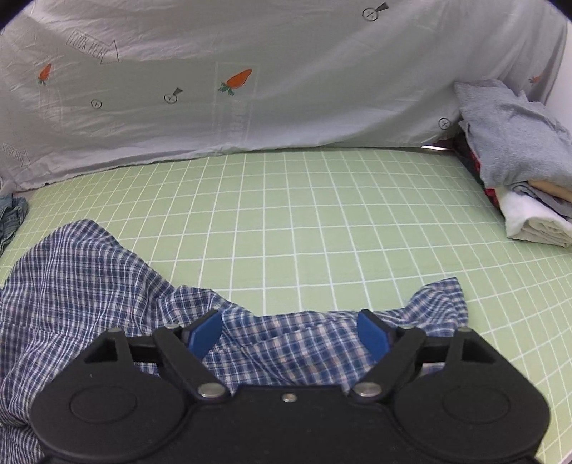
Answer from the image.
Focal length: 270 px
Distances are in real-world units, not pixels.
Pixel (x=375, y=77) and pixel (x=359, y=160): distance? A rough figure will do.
17 cm
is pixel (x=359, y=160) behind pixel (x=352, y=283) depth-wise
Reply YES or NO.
YES
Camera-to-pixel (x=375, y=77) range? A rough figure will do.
40 cm
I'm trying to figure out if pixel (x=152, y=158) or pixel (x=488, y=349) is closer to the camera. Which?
pixel (x=488, y=349)
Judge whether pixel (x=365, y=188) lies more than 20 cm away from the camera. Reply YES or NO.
YES
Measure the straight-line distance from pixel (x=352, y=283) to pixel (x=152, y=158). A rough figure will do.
49 cm
